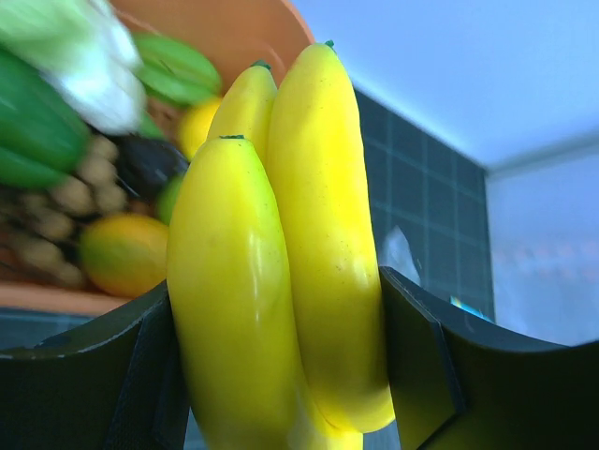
Which is farther out, the point at column 96, row 157 or the point at column 296, row 103?
Options: the point at column 96, row 157 | the point at column 296, row 103
-> the point at column 96, row 157
The point at column 138, row 66 is how far from the camera?
Options: 33 cm | 19 cm
-> 33 cm
So how far away from us is the point at column 454, row 382 in this picture?
Options: 4 cm | 7 cm
-> 7 cm
Farther one, the point at column 505, row 181 or the point at column 16, row 340?
Options: the point at column 505, row 181 | the point at column 16, row 340
-> the point at column 505, row 181
